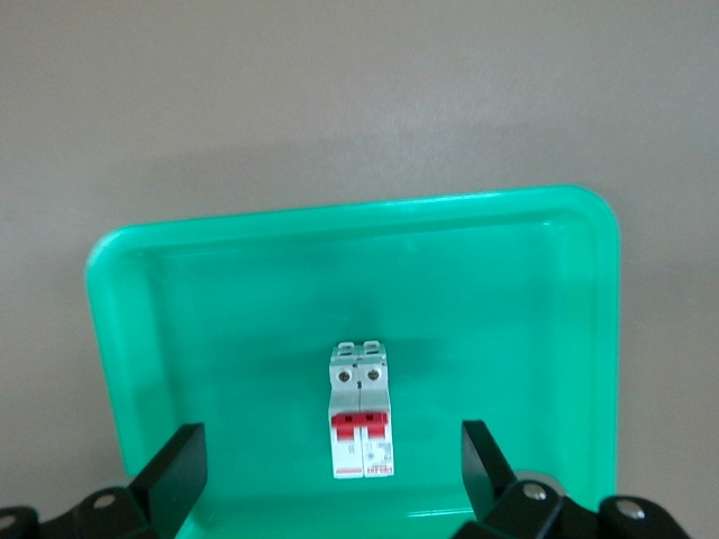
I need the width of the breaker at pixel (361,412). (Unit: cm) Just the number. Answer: 3.5
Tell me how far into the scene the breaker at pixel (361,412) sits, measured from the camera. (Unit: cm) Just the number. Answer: 24.7
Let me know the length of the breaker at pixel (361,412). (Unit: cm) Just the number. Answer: 8.2
